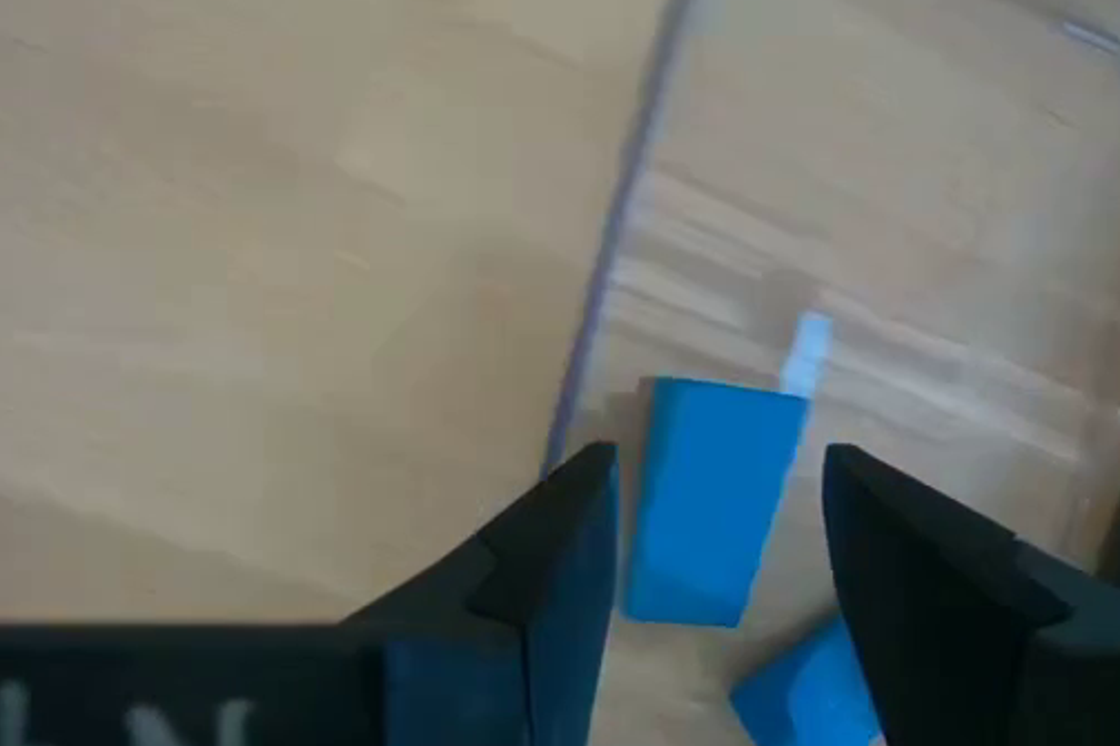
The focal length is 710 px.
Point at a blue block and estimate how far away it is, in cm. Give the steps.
Position in the image: (722, 442)
Edges: (699, 623), (731, 385)
Size in the image = √((731 - 699)² + (623 - 385)²) = 240 px
Real size ≈ 5.1 cm
Distance from the camera = focal length × real size / size in the image = 710 × 5.1 / 240 = 15.1 cm
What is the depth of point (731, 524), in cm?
15.1
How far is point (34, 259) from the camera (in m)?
0.154
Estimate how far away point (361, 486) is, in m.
0.166
